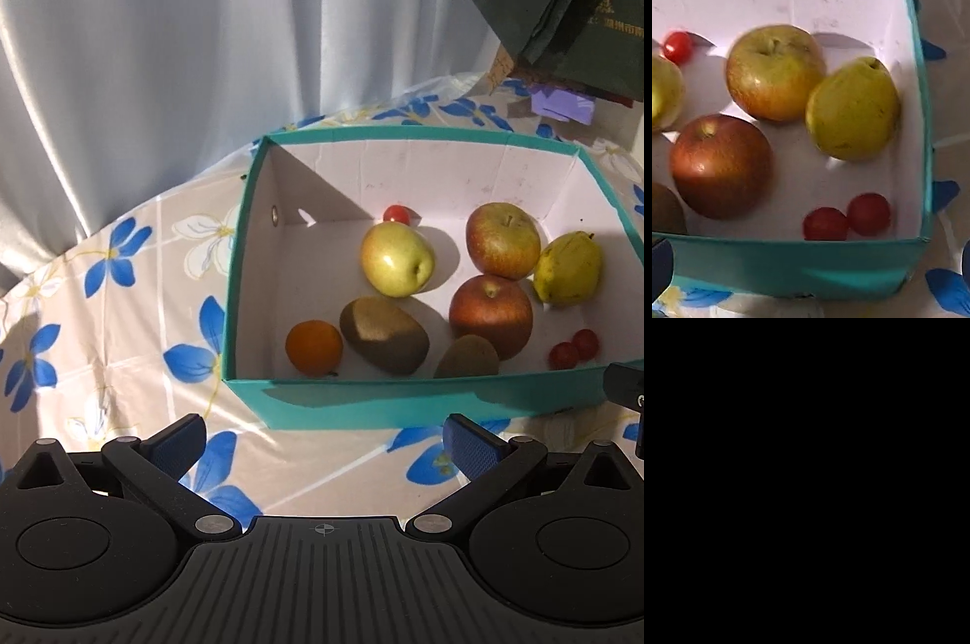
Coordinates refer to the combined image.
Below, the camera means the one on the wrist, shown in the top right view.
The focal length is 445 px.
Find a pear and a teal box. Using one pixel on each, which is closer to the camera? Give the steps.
Pear: pixel (853, 109), depth ≈ 25.8 cm
Teal box: pixel (793, 270), depth ≈ 20.0 cm
Depths: 20.0 < 25.8
Answer: teal box
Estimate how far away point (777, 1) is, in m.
0.328
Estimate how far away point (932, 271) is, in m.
0.265
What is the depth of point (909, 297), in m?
0.257
